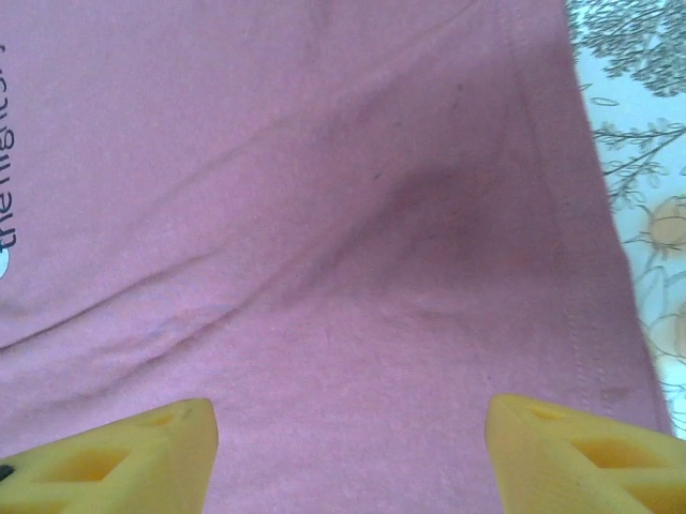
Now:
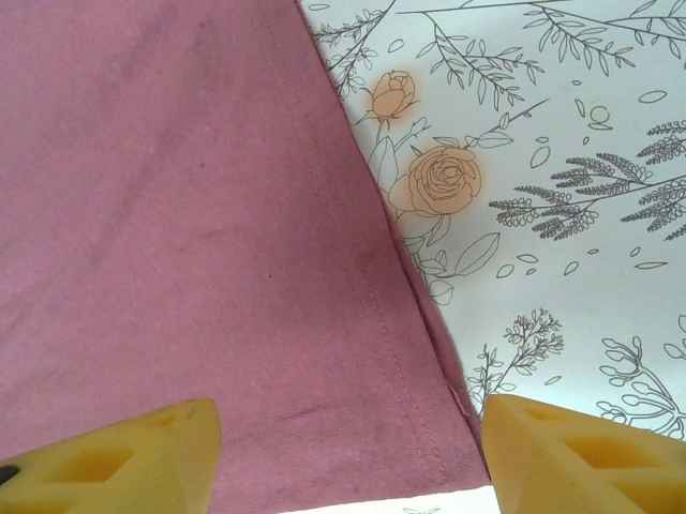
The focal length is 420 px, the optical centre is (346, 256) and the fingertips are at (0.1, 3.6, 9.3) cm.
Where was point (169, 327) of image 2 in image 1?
[358, 396]
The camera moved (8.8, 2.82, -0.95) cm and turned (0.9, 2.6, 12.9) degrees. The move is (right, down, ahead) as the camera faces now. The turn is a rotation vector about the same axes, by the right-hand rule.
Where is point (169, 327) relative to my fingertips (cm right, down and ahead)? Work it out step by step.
Match in image 1: (358, 396)
Lens distortion: small
With the camera's turn undone = (358, 396) rotated by (-0.9, -2.6, -12.9) degrees = (371, 399)
Shift in x = 371 - 169 = 202 px
Pixels from centre = 371 - 346 = 25 px
Depth = (focal length * move right - pixels from centre * move ahead) / shift = (420 * 8.8 - 25 * (-0.95)) / 202 = (3696 - (-23.75)) / 202 = 3719.75 / 202 = 18.4 cm
Right of the camera = (x - centre x) * depth / focal length = (169 - 346) * 18.4 / 420 = -7.8 cm
Down from the camera = (y - centre y) * depth / focal length = (327 - 256) * 18.4 / 420 = 3.1 cm
From the fingertips = (right, down, depth) - fingertips = (-7.8, 3.1, 18.4) - (0.1, 3.6, 9.3) = (-7.9, -0.5, 9.1) cm
Would closing now pinch that exact spot? no
